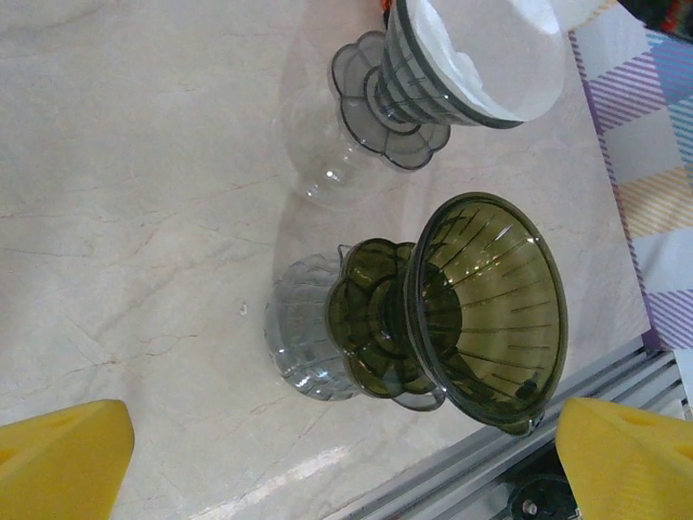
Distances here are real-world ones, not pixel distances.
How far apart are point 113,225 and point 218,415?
142mm

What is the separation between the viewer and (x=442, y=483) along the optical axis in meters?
0.37

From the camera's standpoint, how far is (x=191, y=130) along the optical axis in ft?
1.02

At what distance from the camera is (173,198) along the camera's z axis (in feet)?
0.97

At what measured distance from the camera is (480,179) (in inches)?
18.57

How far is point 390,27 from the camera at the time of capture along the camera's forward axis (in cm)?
21.2

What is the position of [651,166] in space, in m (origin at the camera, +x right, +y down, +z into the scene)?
(0.464, -0.142, 0.627)

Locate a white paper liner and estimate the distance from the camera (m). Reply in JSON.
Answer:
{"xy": [487, 54], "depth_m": 0.199}

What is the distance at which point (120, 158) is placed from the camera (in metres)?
0.28

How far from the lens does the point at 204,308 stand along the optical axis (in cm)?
29.2

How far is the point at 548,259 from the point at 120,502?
0.913ft

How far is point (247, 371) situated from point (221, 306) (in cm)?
4.9

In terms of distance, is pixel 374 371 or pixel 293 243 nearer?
pixel 374 371

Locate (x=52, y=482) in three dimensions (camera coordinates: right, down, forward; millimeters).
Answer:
(-47, 36, 69)

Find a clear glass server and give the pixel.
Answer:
(303, 347)

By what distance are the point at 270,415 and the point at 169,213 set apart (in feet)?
0.52

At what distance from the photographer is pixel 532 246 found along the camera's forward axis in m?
0.22

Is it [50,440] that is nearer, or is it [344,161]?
[50,440]

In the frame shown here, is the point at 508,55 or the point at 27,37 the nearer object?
the point at 508,55
